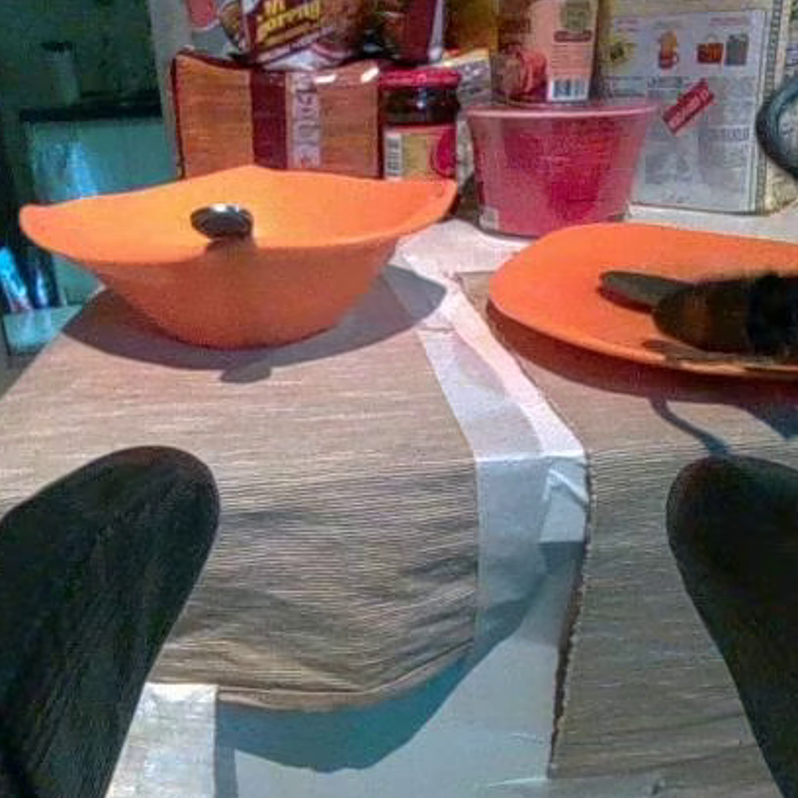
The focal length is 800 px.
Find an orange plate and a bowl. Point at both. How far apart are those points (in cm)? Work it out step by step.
Orange plate: at (544, 290), depth ≈ 38.7 cm
Bowl: at (556, 165), depth ≈ 49.9 cm
Difference across the image ≈ 10.2 cm
Depth difference = 49.9 − 38.7 = 11.2 cm
Distance = √(difference across the image² + depth difference²) = √(10.2² + 11.2²) = 15.1 cm
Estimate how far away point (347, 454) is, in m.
0.262
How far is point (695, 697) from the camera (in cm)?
31.8
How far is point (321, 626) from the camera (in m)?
0.267
